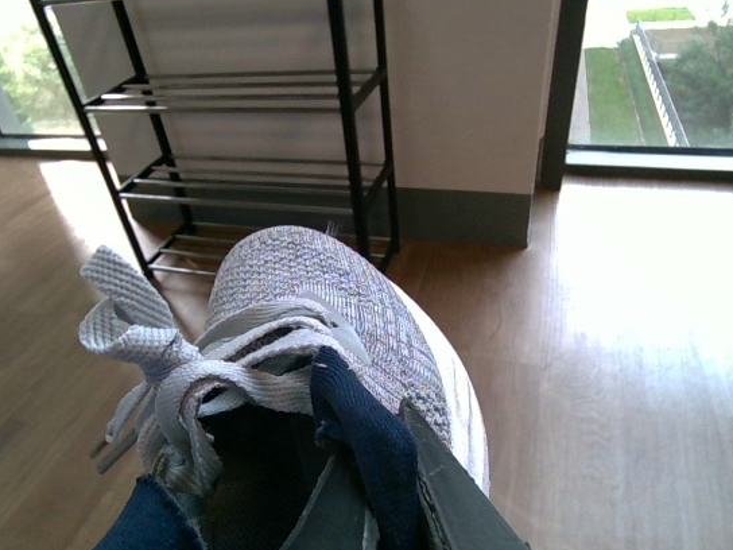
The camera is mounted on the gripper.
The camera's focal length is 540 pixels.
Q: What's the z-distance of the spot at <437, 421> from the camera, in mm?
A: 130
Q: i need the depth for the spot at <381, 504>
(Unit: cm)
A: 6.8
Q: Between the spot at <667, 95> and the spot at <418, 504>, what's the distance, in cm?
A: 149.5
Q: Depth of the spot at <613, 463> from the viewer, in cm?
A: 68.7
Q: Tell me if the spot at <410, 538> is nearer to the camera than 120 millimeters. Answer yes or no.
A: Yes
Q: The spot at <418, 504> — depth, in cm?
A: 7.2
